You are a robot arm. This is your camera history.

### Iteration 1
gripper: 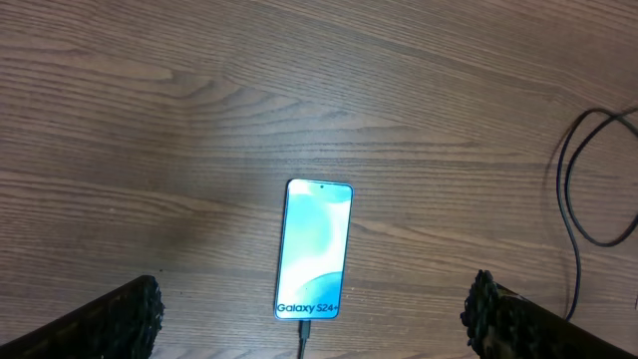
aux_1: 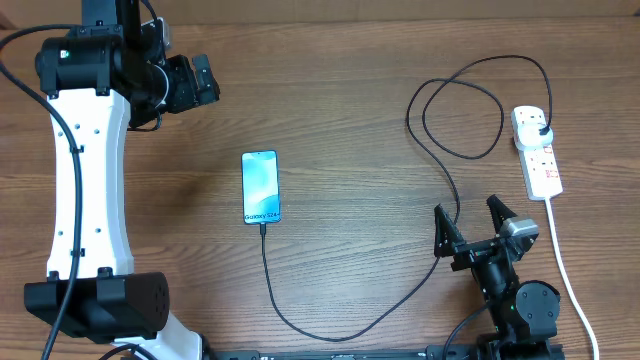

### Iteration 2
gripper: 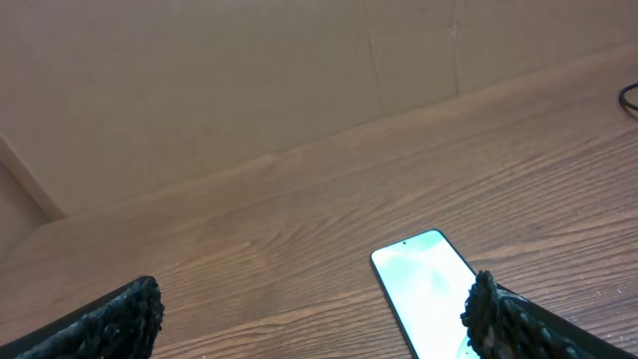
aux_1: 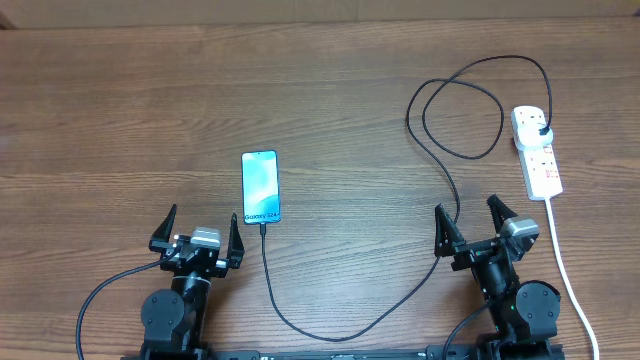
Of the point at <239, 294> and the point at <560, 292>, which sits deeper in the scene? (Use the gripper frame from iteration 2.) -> point at <239, 294>
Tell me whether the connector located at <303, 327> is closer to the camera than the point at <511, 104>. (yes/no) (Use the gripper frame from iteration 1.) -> yes
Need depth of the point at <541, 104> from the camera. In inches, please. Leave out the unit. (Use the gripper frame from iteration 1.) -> 17.4
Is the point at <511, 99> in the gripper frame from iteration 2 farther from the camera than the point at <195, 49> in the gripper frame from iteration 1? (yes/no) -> yes
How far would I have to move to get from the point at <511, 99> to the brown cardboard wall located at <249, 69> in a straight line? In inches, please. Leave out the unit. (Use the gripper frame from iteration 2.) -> 17.5
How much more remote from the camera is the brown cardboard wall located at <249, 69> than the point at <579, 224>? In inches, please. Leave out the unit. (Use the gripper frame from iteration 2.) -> 10.6
